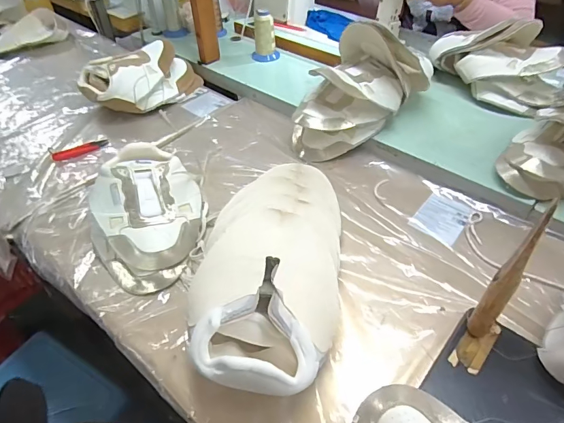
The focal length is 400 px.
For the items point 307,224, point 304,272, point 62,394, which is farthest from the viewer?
point 62,394

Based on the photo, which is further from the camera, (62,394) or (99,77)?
(99,77)

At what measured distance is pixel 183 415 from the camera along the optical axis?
1.471ft

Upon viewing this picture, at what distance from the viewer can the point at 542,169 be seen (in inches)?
23.36

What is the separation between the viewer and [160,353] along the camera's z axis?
1.616ft

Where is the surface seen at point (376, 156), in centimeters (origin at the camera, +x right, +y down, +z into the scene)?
(17.6, -10.3, 73.1)

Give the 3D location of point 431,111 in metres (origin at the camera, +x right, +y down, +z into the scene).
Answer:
(0.323, -0.216, 0.845)

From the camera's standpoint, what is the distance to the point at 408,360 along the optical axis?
1.547ft

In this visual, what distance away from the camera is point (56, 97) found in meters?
0.954

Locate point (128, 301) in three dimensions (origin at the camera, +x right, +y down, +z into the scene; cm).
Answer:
(-21.2, 12.5, 55.2)

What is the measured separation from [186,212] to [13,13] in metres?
1.087

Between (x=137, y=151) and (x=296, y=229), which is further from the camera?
(x=137, y=151)

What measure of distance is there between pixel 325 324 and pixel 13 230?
526 millimetres

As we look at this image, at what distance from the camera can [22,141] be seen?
822 mm

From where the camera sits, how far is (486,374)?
0.434 meters

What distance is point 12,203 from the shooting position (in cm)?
68.8

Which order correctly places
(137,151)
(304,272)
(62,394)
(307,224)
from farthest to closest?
(62,394), (137,151), (307,224), (304,272)

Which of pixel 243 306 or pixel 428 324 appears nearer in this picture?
pixel 243 306

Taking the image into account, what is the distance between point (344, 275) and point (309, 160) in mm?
275

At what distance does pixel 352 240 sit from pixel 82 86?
2.060 ft

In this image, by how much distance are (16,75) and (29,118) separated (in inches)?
8.61

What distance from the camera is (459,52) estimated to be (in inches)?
31.96

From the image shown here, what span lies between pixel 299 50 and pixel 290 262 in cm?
71.4
